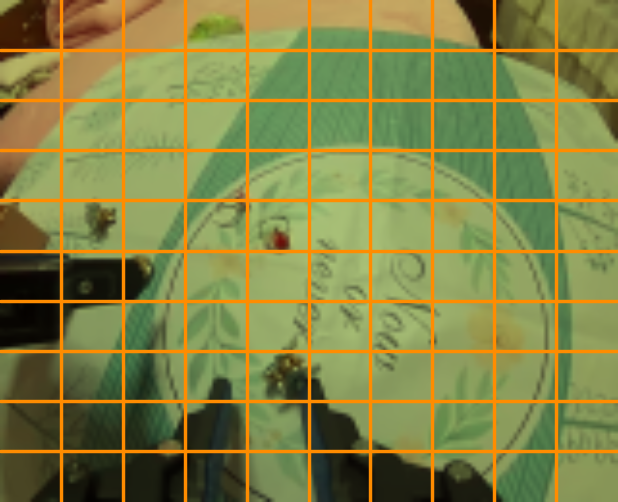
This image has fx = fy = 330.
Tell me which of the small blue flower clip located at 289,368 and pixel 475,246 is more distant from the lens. pixel 475,246
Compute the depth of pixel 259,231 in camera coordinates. 16.9 cm
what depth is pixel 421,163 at 18.5 cm
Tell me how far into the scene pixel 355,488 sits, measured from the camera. 6.2 cm
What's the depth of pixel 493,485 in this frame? 9.3 cm
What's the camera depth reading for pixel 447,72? 24.7 cm
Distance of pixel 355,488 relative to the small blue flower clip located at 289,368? 6.5 cm
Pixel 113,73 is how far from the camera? 36.2 cm
